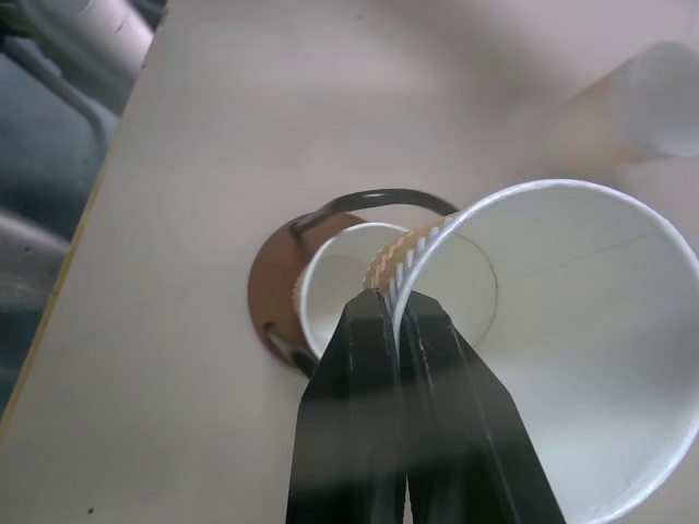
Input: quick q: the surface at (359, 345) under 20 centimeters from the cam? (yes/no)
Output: Yes
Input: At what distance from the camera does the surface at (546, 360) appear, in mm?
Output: 114 millimeters or so.
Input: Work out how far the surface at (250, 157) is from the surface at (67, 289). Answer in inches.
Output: Looks like 5.2 inches.
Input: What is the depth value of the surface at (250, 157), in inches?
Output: It's roughly 10.8 inches from the lens.
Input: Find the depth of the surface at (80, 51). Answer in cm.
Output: It's about 39.8 centimeters away.
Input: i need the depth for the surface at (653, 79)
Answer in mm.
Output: 275 millimeters or so.
